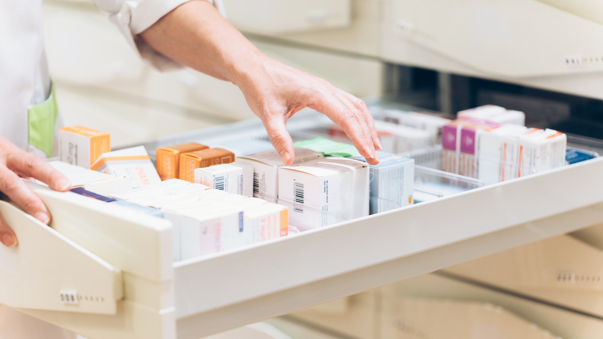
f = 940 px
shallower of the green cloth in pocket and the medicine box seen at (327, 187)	medicine box
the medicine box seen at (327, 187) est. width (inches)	4
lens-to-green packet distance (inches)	44
